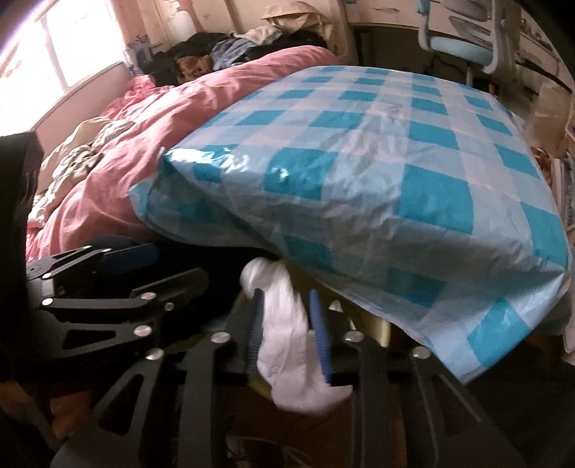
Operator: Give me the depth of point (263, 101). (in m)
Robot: It's 0.330 m away.
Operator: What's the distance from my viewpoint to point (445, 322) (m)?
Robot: Close to 0.174 m.
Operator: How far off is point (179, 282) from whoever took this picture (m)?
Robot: About 0.116 m.
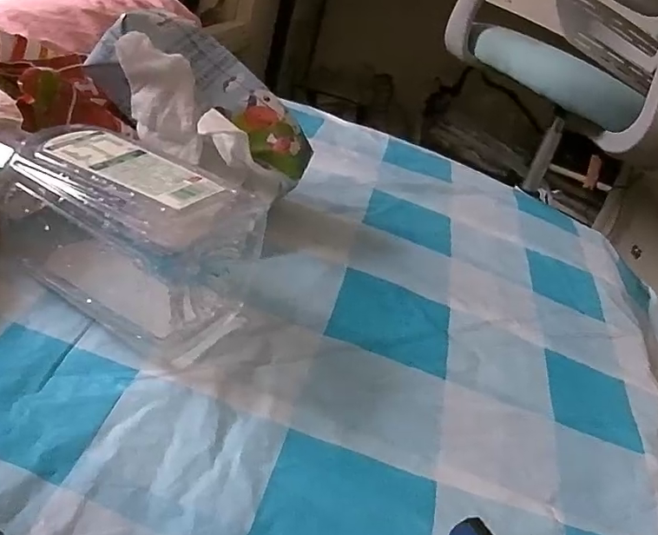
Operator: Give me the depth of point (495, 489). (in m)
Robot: It's 0.179 m away.
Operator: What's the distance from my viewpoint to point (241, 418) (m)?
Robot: Close to 0.174 m.
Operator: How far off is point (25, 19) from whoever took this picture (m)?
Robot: About 0.445 m.
